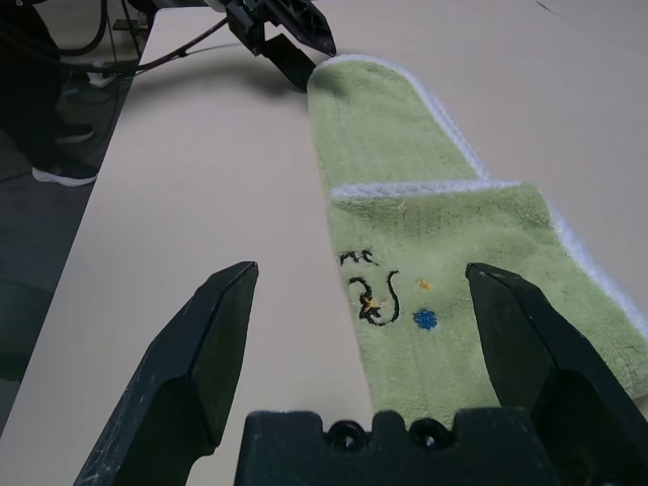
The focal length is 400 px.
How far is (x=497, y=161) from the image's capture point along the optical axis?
27.6cm

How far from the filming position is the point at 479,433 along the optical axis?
6.1cm

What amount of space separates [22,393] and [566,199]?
30.6 centimetres

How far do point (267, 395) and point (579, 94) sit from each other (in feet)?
1.210

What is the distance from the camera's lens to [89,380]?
172mm

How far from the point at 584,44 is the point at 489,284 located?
1.543 ft

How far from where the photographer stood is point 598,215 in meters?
0.237

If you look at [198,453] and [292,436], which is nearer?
[292,436]

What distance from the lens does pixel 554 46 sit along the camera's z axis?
1.415 ft

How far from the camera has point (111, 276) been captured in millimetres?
213

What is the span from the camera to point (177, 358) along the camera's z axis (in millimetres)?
78

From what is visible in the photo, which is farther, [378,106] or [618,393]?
[378,106]

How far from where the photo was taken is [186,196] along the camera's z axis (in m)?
0.259

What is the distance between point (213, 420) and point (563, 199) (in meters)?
0.248

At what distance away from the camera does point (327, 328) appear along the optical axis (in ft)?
0.617

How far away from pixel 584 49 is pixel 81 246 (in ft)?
1.680

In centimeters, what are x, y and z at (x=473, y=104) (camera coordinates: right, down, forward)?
(13.0, -12.0, 33.5)

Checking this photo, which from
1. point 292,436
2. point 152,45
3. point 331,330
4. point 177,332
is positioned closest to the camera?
point 292,436

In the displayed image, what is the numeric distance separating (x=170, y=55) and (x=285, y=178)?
250 mm

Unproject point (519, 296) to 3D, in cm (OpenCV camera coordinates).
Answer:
(4.7, 1.2, 9.3)

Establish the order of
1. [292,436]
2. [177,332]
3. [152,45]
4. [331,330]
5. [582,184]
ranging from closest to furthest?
[292,436]
[177,332]
[331,330]
[582,184]
[152,45]

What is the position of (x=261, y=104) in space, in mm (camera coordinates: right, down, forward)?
(-51, -123, 345)

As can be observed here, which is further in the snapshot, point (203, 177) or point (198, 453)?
point (203, 177)
